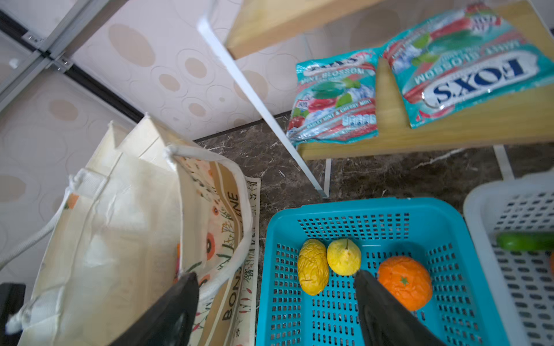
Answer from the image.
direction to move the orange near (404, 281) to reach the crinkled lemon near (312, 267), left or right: left
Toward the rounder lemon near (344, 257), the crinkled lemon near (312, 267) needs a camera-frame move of 1.8 inches to the right, 1.0 inches up and 1.0 inches back.
